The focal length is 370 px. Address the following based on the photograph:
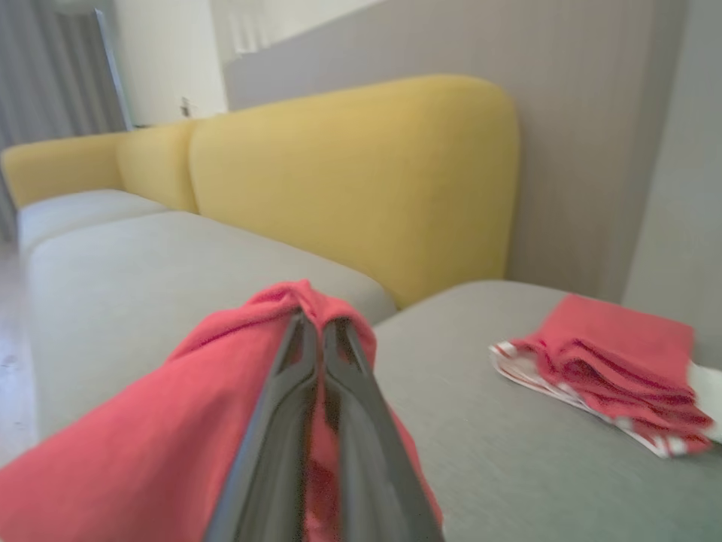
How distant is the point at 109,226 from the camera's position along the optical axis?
1122 millimetres

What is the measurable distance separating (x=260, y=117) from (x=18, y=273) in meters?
1.844

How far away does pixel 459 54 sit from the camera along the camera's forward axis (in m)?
0.854

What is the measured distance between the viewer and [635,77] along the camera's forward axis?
25.89 inches

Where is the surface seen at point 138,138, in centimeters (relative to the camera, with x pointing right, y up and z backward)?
(-111.9, 67.5, -175.8)

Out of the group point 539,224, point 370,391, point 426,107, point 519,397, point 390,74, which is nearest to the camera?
point 370,391

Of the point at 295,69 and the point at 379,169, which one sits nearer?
the point at 379,169

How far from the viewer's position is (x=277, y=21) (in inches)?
63.55

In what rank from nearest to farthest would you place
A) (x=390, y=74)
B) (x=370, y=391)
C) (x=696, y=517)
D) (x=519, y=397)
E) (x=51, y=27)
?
(x=370, y=391) < (x=696, y=517) < (x=519, y=397) < (x=390, y=74) < (x=51, y=27)

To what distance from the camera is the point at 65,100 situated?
2539 millimetres

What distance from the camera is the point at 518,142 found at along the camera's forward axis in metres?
0.776

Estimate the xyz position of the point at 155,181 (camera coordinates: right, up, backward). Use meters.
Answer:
(-0.970, 0.428, -1.654)

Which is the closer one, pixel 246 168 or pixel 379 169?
pixel 379 169

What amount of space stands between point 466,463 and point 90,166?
2593 mm

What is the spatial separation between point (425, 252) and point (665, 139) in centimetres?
60.8

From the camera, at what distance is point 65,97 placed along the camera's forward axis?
2530 mm

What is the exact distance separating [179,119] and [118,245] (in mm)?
1454

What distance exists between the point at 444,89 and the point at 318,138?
0.277 m

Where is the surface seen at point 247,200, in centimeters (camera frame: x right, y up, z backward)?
(-34.6, 21.4, -109.7)

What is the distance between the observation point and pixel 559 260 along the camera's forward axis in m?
0.832

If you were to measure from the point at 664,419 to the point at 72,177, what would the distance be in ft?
8.831

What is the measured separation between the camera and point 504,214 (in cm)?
80.4

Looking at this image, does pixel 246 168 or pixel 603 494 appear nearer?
pixel 603 494
